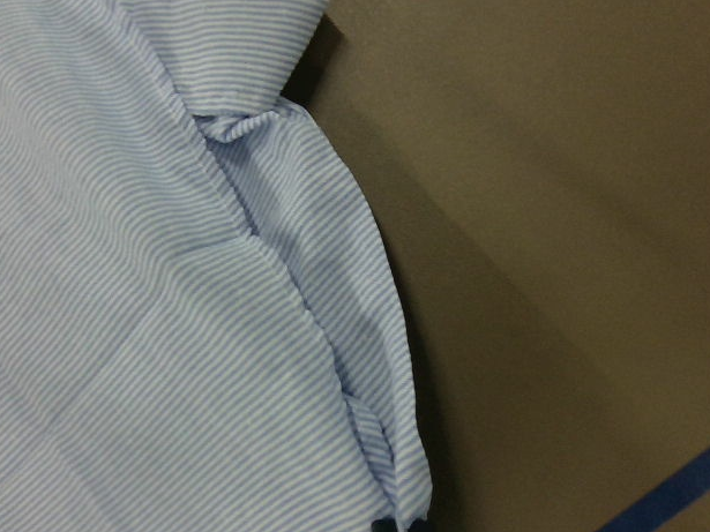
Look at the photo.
Q: Tell me which of point (142,187) and point (677,476) sits nearer to the lens. Return JSON.
A: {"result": "point (677,476)"}
Q: For the log: distance between point (677,476) and point (320,202) (centimeters)? Return JSON.
A: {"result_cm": 14.6}
Q: Taking 8 cm as the threshold, is point (505,238) beyond it from the camera? Return JSON.
A: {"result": true}
Q: What's the camera depth reading for point (228,496) (centimeters)? Return JSON.
A: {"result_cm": 17.4}
Q: Quick one: depth of point (460,152) (centimeters)? Return JSON.
A: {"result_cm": 18.7}
Q: If I'm looking through this camera, how far away is point (320,202) (centimeters)? Return JSON.
A: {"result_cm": 18.7}
